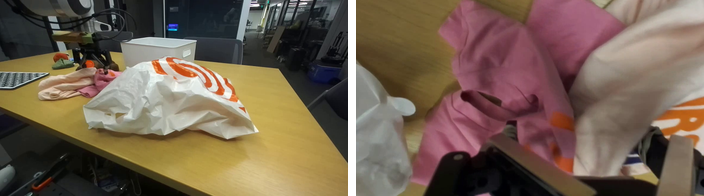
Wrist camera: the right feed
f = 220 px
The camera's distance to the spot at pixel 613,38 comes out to 171 millimeters.
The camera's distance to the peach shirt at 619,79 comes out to 168 millimeters.
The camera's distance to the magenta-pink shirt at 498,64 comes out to 186 millimeters.
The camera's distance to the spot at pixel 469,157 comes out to 104 millimeters.
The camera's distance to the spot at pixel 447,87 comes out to 212 millimeters.
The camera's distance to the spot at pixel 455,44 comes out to 189 millimeters.
